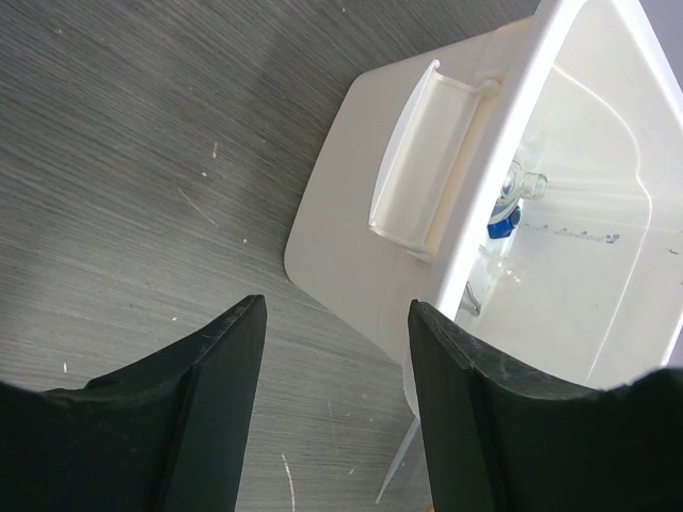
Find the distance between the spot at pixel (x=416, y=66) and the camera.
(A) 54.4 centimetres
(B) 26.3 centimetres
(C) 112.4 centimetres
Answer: B
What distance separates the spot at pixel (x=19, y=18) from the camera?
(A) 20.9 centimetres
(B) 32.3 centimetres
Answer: A
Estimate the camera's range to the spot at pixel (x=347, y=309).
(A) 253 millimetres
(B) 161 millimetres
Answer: A
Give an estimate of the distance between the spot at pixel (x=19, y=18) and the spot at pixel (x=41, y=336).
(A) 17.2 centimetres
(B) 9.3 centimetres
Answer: A
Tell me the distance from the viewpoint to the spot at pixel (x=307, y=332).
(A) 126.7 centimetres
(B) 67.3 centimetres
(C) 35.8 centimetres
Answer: C
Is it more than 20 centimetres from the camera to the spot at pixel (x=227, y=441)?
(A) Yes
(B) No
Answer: B
